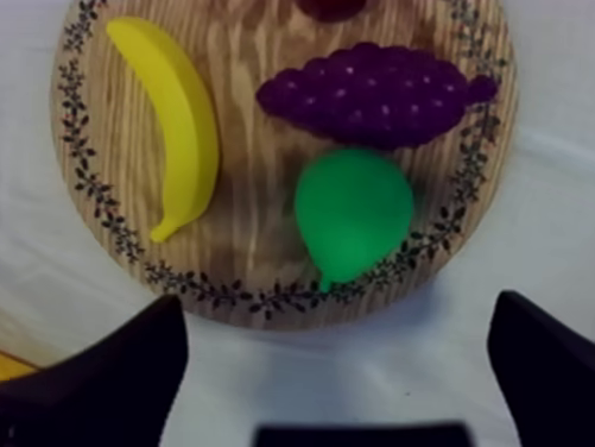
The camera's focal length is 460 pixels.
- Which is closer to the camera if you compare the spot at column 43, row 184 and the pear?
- The pear
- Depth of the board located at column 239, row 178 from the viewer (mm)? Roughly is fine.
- 318 millimeters
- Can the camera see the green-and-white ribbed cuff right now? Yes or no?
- No
